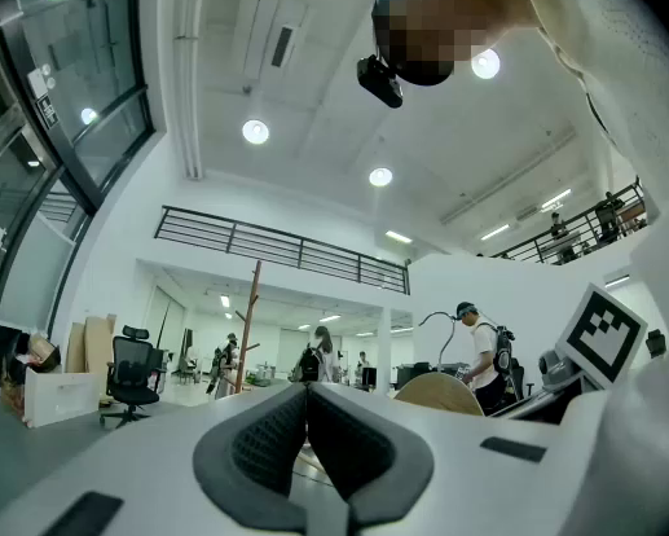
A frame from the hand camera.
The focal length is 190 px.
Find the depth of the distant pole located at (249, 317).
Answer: 112.4 cm
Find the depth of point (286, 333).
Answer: 829.3 cm
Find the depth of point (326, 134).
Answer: 422.4 cm
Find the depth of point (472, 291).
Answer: 384.2 cm
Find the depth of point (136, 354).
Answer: 155.3 cm
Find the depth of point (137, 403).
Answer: 110.7 cm
